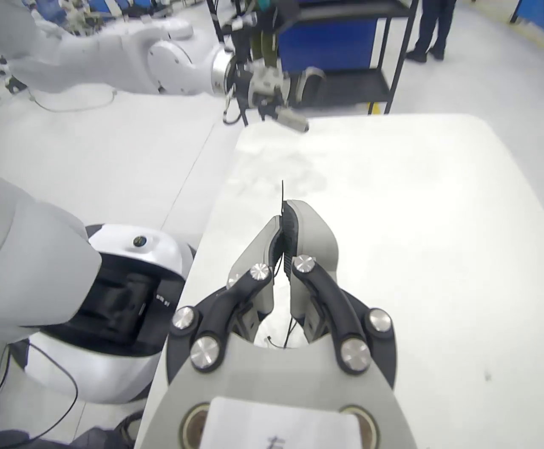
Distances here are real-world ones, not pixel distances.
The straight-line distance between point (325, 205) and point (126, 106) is 2.87 meters.
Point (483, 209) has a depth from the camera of 0.32 meters.
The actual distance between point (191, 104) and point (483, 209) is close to 2.46 meters.
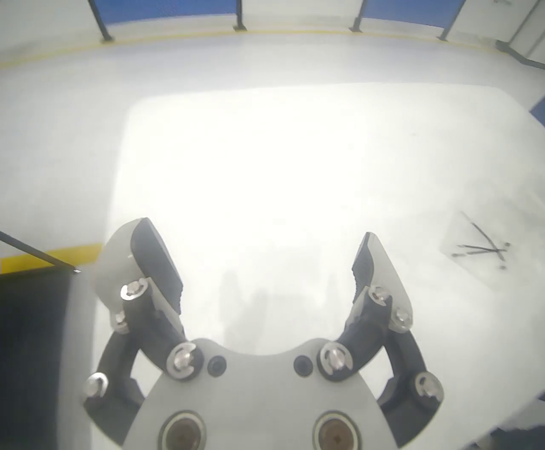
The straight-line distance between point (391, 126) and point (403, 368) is 0.44 meters.
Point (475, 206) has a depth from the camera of 0.30 meters.
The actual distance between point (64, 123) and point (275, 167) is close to 1.87 meters.
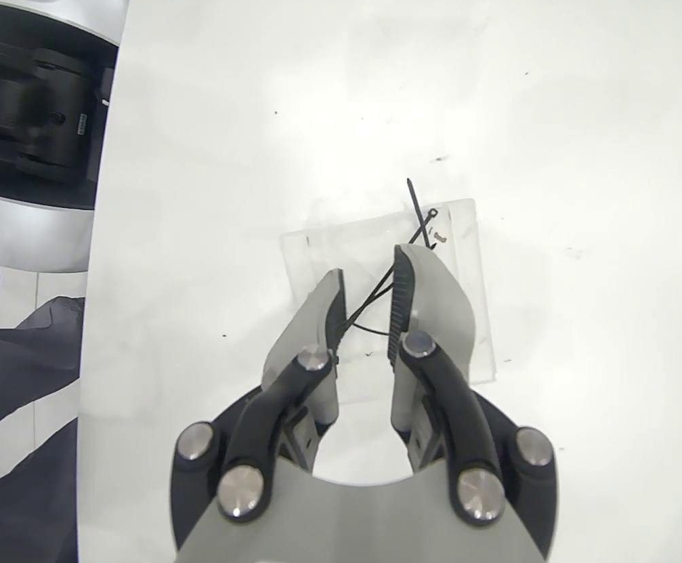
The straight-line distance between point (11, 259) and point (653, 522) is 0.92 meters.
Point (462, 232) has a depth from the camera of 0.18 meters.
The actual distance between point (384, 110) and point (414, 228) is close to 0.07 meters.
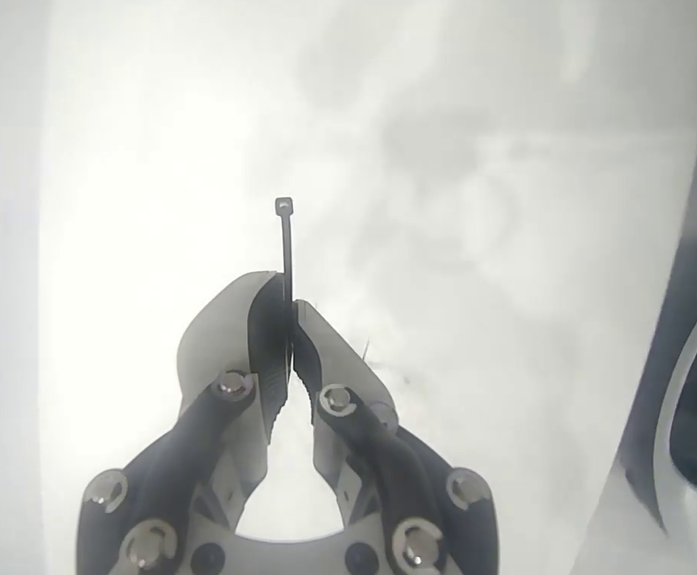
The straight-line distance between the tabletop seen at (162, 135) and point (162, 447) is 0.35 meters.
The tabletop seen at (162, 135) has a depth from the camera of 0.34 meters.
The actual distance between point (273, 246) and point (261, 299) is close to 0.21 meters.
